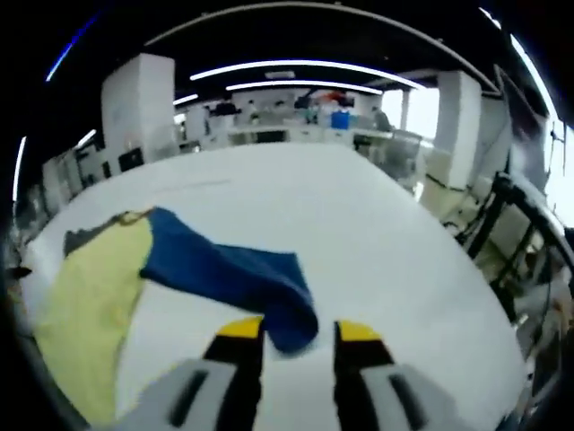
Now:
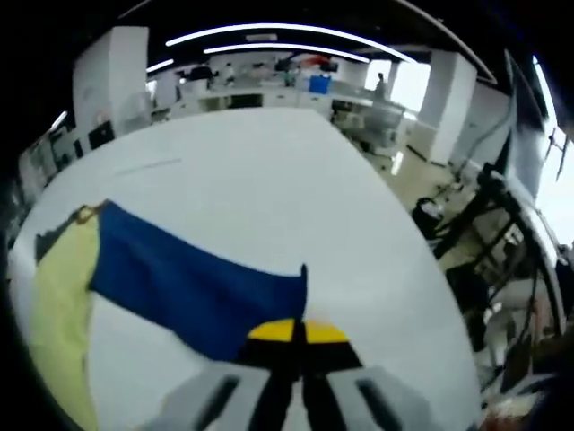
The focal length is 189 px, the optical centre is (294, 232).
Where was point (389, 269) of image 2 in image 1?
[431, 258]
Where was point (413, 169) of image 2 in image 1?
[433, 196]
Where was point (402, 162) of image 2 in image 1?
[423, 190]
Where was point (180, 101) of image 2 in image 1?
[210, 134]
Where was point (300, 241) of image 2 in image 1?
[360, 239]
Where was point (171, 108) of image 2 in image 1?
[201, 141]
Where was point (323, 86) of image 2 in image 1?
[344, 122]
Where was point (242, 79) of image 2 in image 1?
[265, 116]
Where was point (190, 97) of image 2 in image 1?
[219, 131]
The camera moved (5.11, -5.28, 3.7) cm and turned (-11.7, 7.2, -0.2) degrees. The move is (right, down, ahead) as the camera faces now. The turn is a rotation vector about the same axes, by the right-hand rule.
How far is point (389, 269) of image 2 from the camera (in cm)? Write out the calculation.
Match in image 1: (431, 258)
Lens distortion: too large to triangulate
Depth ≈ 19.7 cm
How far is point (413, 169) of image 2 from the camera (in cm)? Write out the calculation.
Match in image 1: (433, 196)
Lens distortion: too large to triangulate
Depth ≈ 238.2 cm
